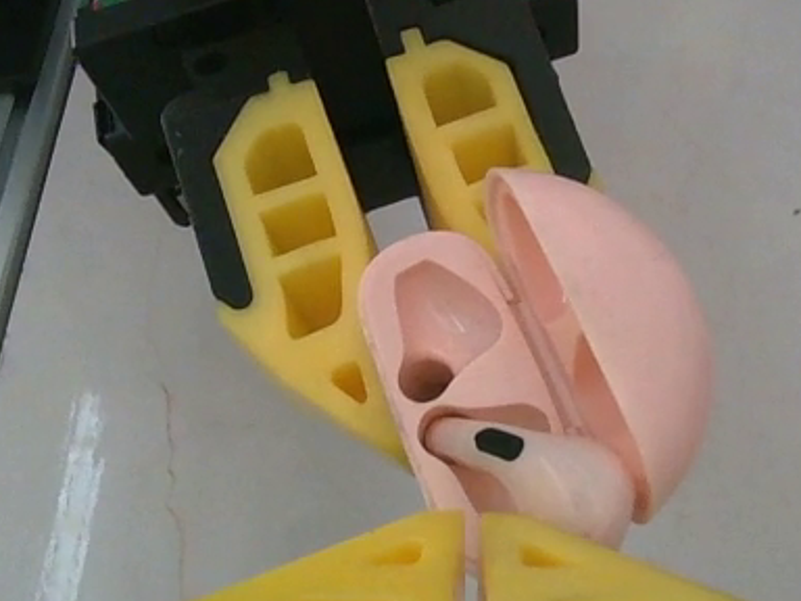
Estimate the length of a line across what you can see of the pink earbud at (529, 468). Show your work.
Physical size ~ 2.7 cm
Opposite edges: (424, 434), (632, 503)
Size in the image = sqrt((632 - 424)**2 + (503 - 434)**2) = 219 px
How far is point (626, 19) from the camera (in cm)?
45.6
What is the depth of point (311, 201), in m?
0.13
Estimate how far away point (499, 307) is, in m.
0.11
